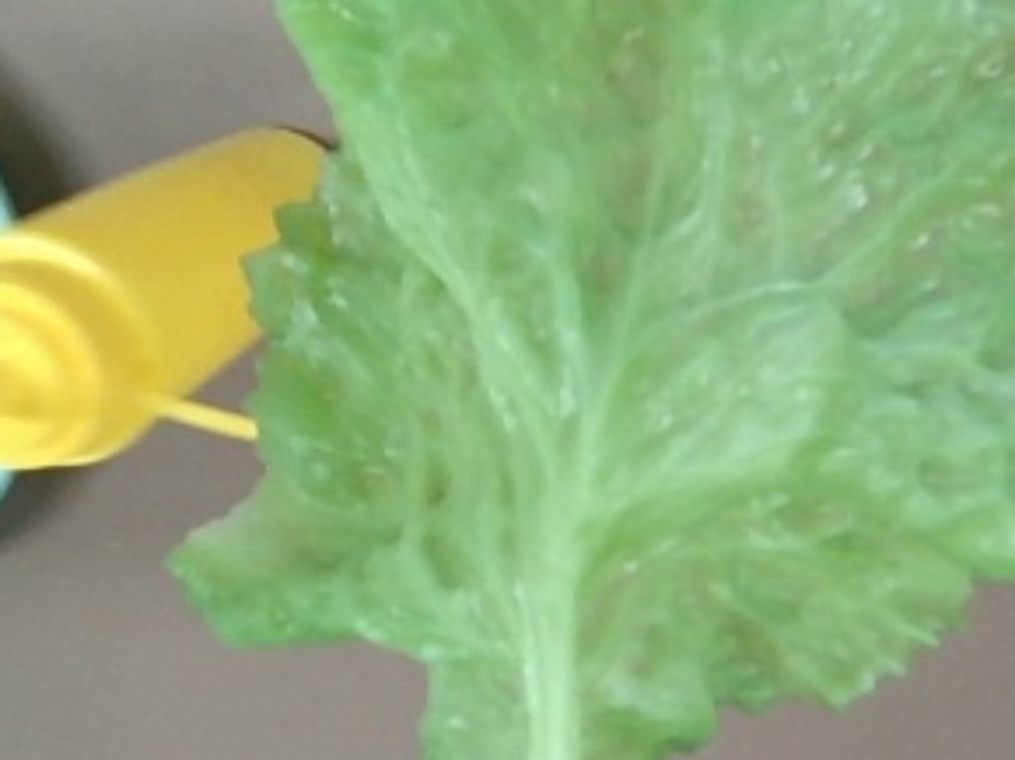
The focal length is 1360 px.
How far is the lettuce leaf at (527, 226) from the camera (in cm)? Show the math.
Actual size ≈ 11.2 cm
Opposite edges: (282, 12), (963, 605)
Size in the image = √((963 - 282)² + (605 - 12)²) = 903 px
Depth = focal length × actual size / size in the image = 1360 × 11.2 / 903 = 16.9 cm
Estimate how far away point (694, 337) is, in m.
0.161
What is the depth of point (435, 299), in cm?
16.5
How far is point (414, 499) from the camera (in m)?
0.168
